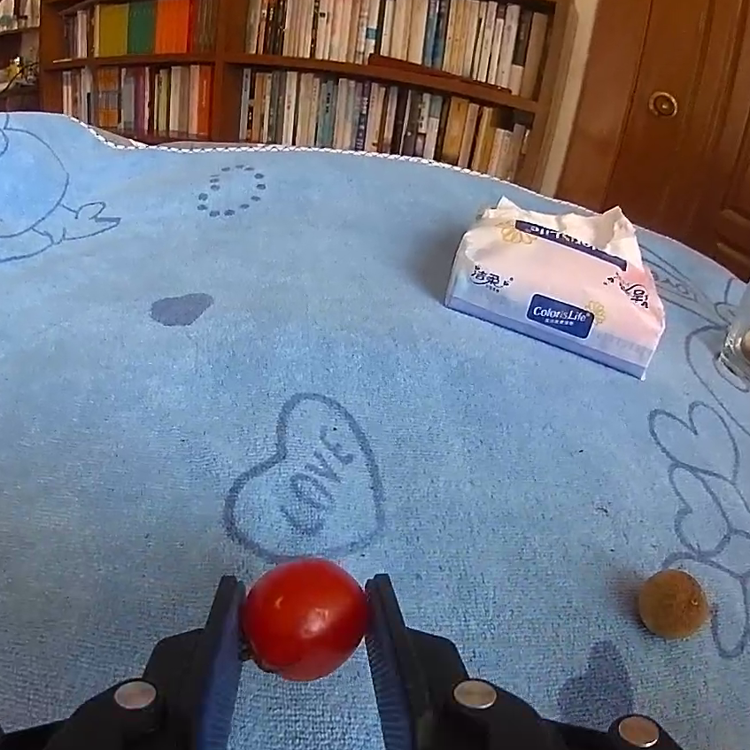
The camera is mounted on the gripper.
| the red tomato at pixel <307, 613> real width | 2.7 centimetres |
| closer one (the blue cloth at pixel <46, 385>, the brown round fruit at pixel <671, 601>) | the brown round fruit |
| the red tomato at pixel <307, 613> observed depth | 10.8 centimetres |
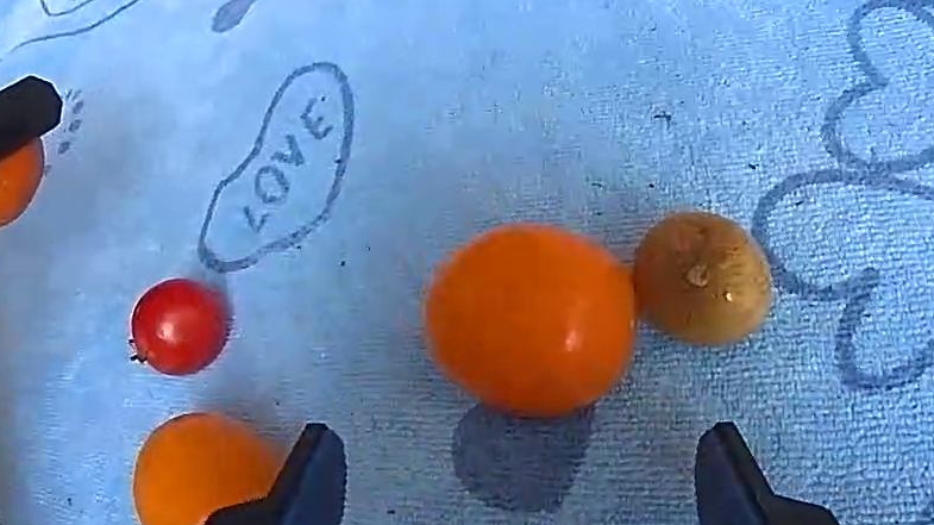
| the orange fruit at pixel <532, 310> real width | 4.0 centimetres |
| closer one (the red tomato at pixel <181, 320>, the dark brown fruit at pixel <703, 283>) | the dark brown fruit |
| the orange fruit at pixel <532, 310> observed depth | 13.0 centimetres |
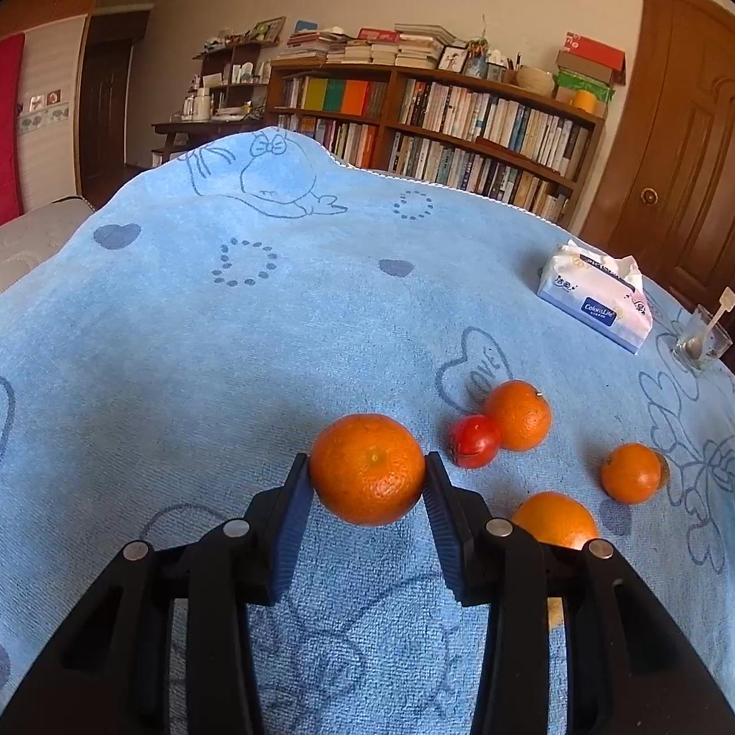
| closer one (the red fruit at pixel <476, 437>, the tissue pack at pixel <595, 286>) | the red fruit |
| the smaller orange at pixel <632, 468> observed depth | 15.0 centimetres |
